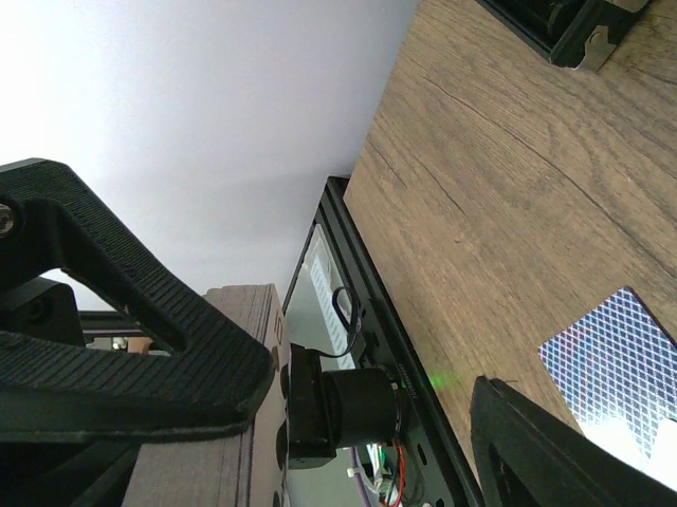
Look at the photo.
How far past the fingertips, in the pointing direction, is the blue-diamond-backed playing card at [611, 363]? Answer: 0.087 metres
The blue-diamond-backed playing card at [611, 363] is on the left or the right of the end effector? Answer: right
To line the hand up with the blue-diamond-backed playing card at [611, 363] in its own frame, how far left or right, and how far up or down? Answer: 0.131 metres right and 0.061 metres down
